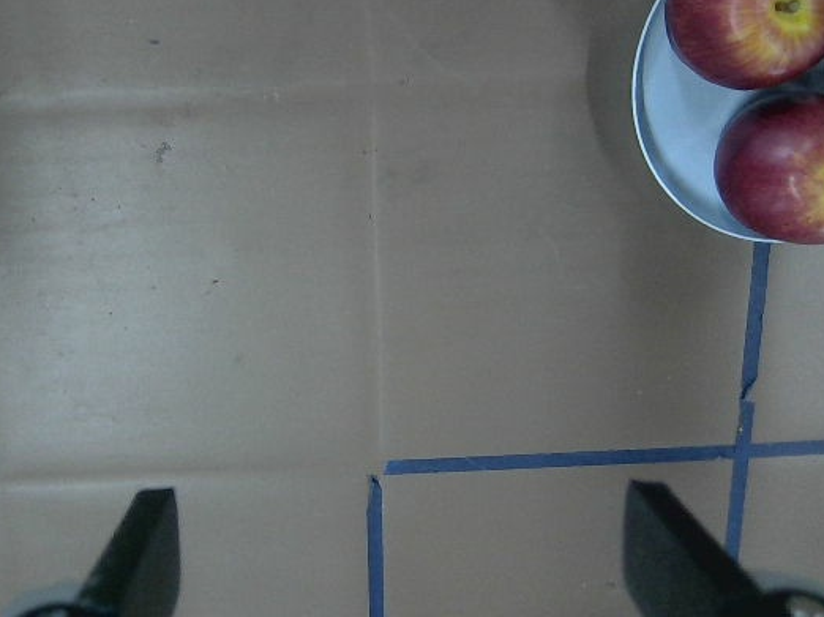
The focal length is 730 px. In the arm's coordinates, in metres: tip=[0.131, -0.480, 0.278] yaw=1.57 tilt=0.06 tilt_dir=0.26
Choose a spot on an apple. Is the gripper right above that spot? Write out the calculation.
Apple: at (755, 5)
Spot straight below the gripper: (359, 264)
Offset right in the picture ~ 0.181 m
Offset up in the picture ~ 0.131 m
Picture right, in the arm's axes = (cos(yaw), sin(yaw)) = (cos(1.57), sin(1.57)) = (0.001, 1.000)
Picture up, in the arm's axes = (-sin(yaw), cos(yaw)) = (-1.000, 0.001)
Move = offset right * picture right + offset up * picture up = 0.181 * (0.001, 1.000) + 0.131 * (-1.000, 0.001) = (-0.131, 0.181) m
Target = tip + move = (0.131, -0.480) + (-0.131, 0.181) = (0.000, -0.299) m
Length of the move = sqrt((-0.131)**2 + 0.181**2) = 0.223 m
Lined up (within 0.02 m)? 0.223 >= 0.02, so no
